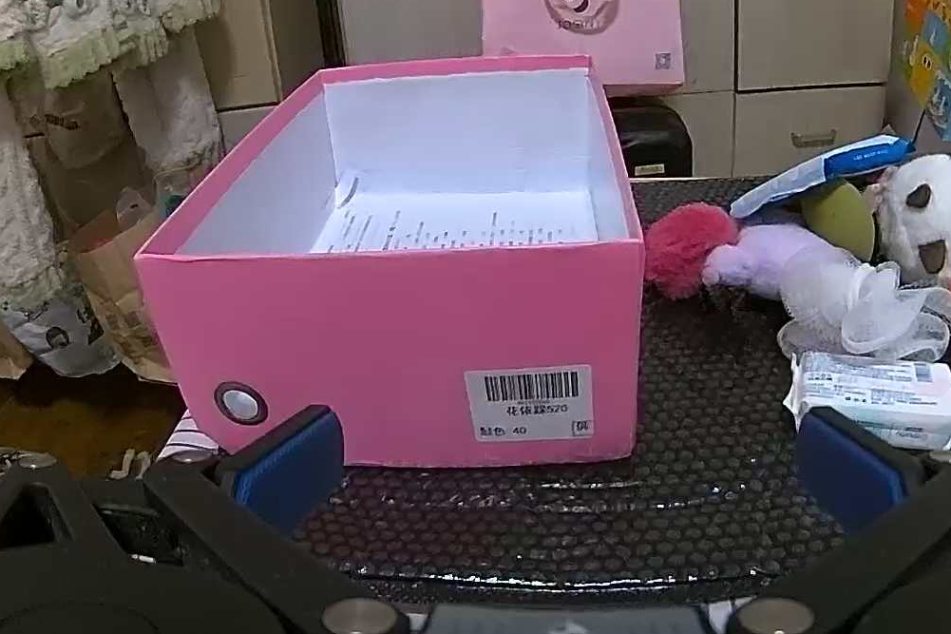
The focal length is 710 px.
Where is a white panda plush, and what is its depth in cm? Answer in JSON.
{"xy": [931, 206], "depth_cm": 37.4}
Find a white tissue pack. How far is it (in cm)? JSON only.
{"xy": [910, 404], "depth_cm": 29.4}
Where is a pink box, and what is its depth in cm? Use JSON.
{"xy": [461, 305], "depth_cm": 26.6}
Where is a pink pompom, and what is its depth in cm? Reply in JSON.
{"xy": [677, 245], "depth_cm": 40.6}
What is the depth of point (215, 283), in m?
0.259
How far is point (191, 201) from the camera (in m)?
0.310
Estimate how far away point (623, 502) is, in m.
0.283
